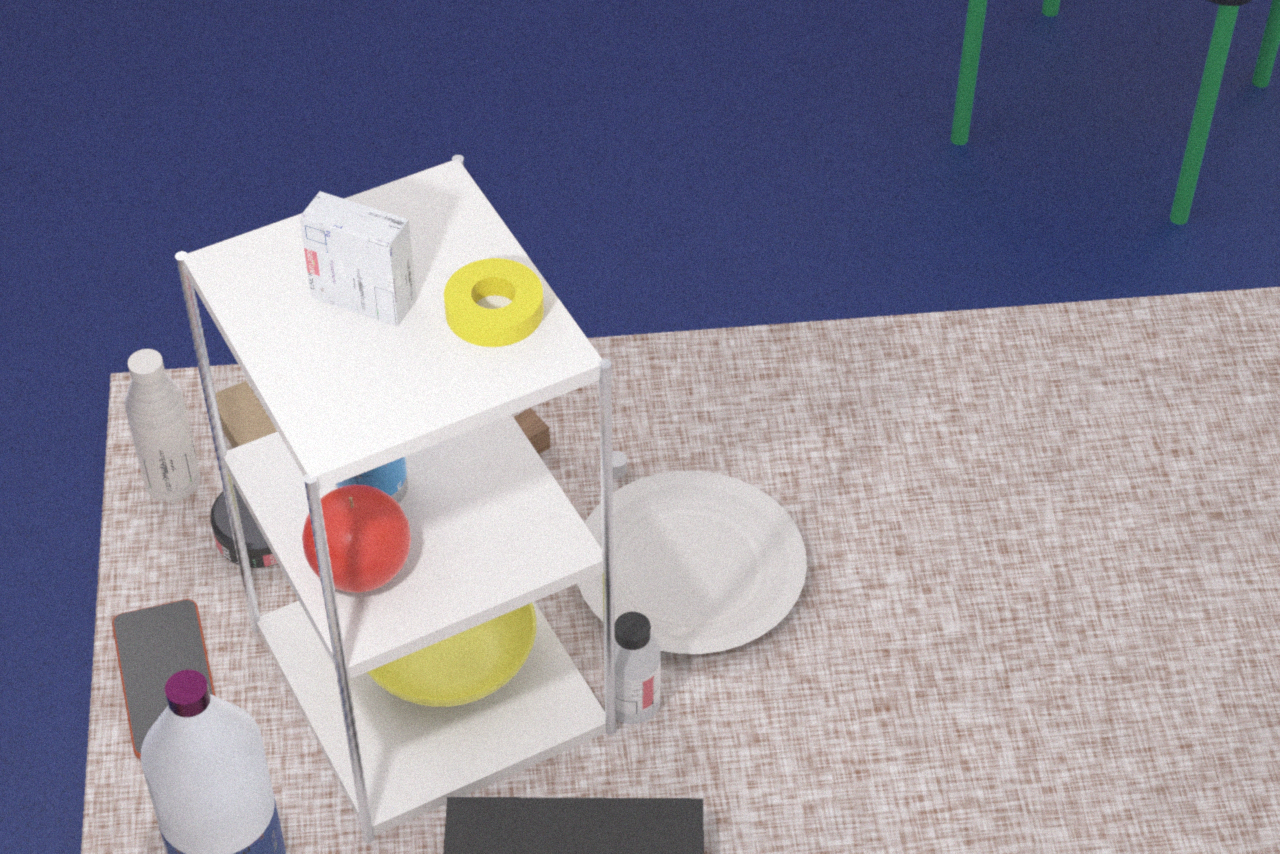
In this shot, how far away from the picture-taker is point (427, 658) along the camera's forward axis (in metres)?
2.029

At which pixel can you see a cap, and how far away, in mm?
(619, 464), 2178 mm

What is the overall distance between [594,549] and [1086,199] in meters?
2.116

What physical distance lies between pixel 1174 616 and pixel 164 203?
2.136m

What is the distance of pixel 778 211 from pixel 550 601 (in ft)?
5.720

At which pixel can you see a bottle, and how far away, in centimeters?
(209, 775), 167.9 centimeters

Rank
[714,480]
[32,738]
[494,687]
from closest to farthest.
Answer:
1. [494,687]
2. [714,480]
3. [32,738]

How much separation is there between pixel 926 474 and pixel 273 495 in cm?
64.5

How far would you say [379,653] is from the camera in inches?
69.49

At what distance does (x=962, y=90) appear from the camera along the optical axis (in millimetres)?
3757

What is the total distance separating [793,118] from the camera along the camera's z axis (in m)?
3.885

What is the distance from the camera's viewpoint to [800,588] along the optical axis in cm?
208.4

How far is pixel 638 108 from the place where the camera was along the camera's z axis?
390.1cm

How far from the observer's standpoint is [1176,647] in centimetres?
206.1

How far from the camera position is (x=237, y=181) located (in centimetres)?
378.3

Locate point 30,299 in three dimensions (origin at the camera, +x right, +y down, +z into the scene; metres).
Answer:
(-0.934, -0.195, 3.607)

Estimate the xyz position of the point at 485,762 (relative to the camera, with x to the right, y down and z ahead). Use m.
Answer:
(-0.129, 0.280, 1.964)

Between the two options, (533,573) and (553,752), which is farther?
(553,752)

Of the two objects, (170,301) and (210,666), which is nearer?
(210,666)
